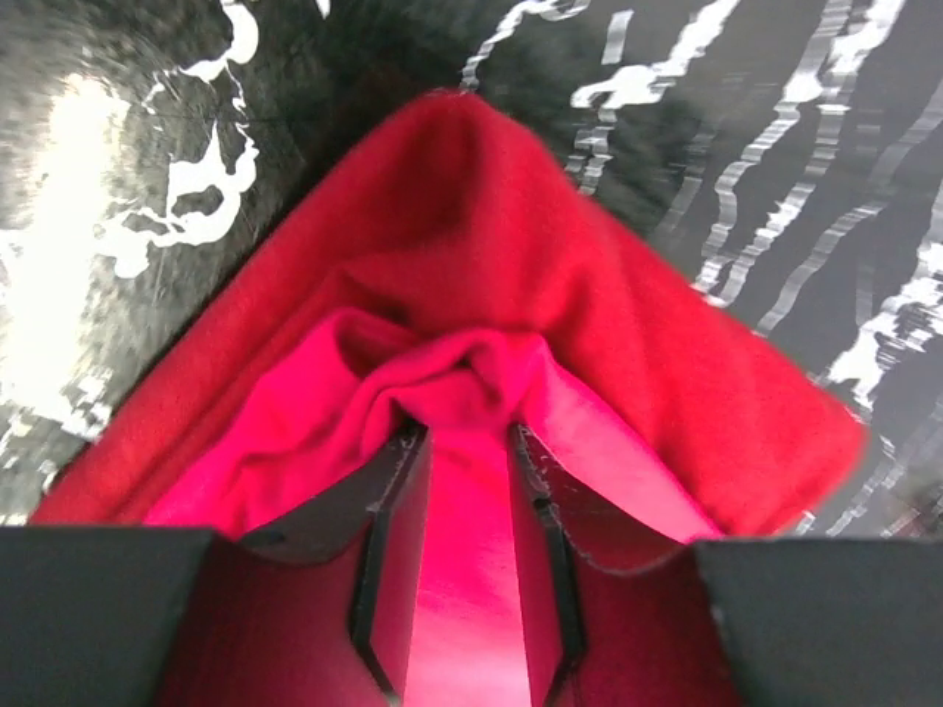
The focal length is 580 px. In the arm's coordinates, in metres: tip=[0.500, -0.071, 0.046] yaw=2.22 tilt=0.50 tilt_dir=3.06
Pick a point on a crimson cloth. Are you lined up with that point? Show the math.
Crimson cloth: at (447, 227)
Where the gripper would land: (466, 433)
Gap right in the picture: about -0.001 m
Gap up in the picture: about 0.051 m
Picture right, in the arm's axes = (cos(yaw), sin(yaw)) = (cos(2.22), sin(2.22)) = (-0.605, 0.797)
Picture up, in the arm's axes = (-sin(yaw), cos(yaw)) = (-0.797, -0.605)
Move = gap right * picture right + gap up * picture up = -0.001 * (-0.605, 0.797) + 0.051 * (-0.797, -0.605) = (-0.040, -0.032) m
Goal = tip + move = (0.500, -0.071) + (-0.040, -0.032) = (0.460, -0.103) m
Length of the move = sqrt((-0.040)^2 + (-0.032)^2) = 0.051 m
Lined up (within 0.02 m)? 0.051 >= 0.02, so no
